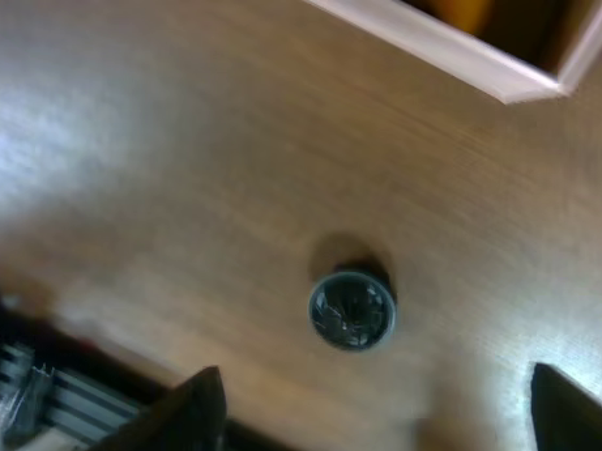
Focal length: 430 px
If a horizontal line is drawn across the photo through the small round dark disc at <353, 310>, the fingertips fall below it.
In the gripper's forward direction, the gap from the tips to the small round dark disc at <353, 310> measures 13.4 centimeters.
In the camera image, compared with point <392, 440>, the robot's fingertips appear higher.
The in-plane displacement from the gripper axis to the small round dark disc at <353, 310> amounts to 0.8 centimeters left and 7.2 centimeters down.
